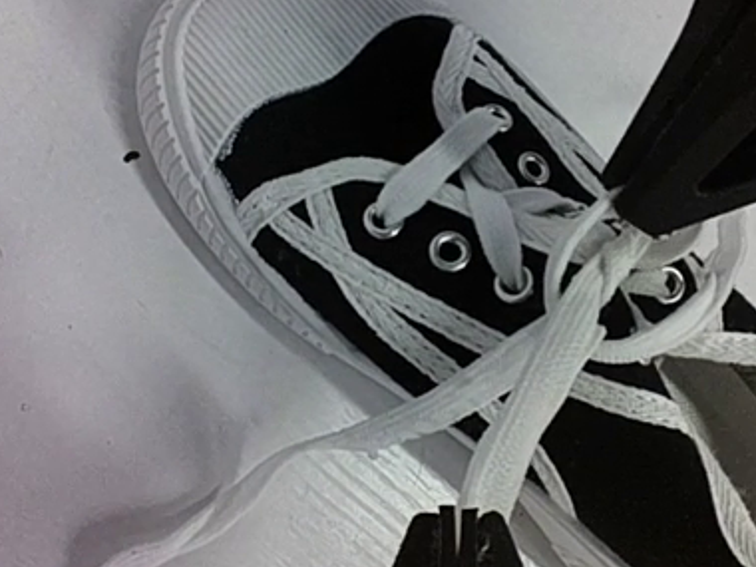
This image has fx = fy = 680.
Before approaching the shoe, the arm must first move 1.5 centimeters to the left and 2.5 centimeters up.
